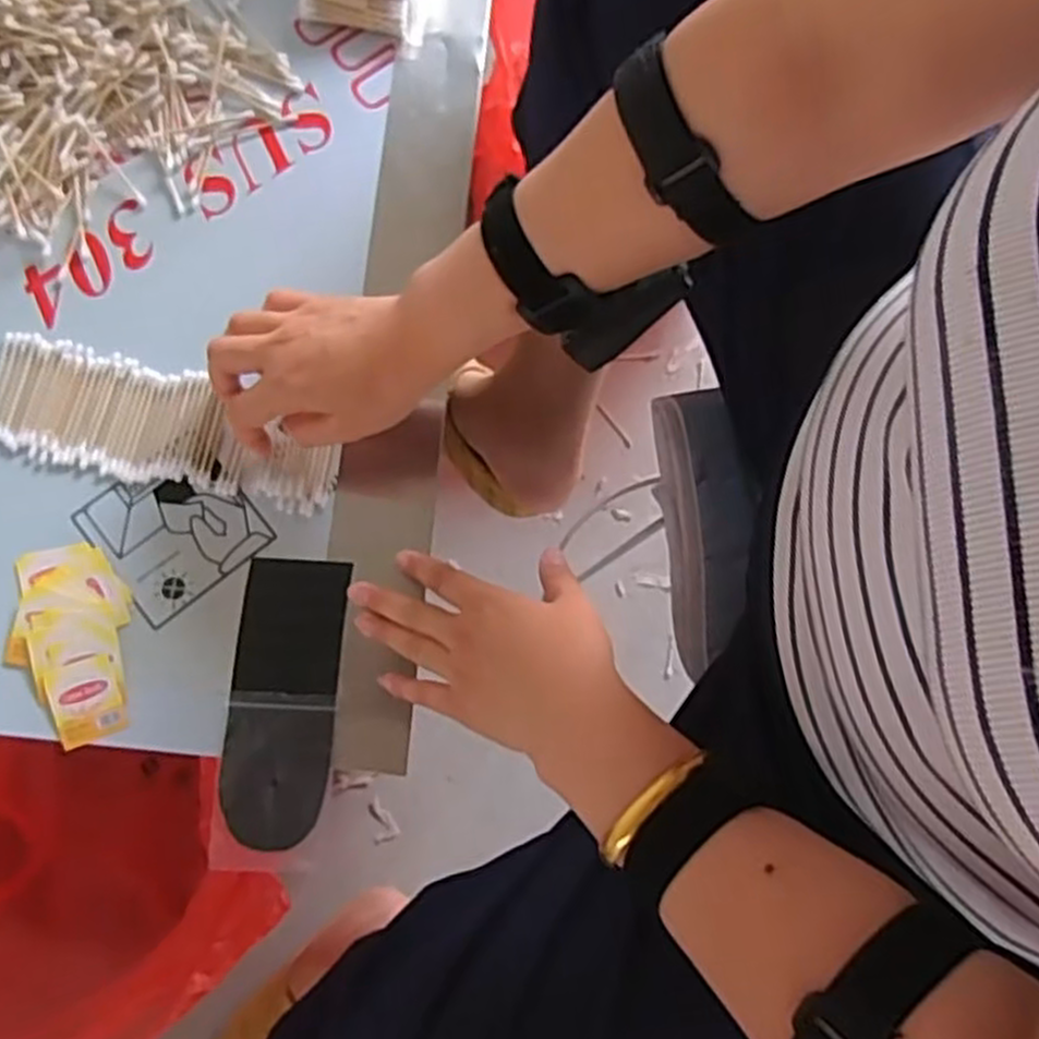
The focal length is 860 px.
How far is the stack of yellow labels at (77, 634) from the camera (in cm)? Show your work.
Edges: (78, 543), (67, 751)
Actual size ≈ 12.3 cm
Size in the image = √((78 − 67)² + (751 − 543)²) = 208 px
Depth = focal length × actual size / size in the image = 860 × 12.3 / 208 = 50.9 cm
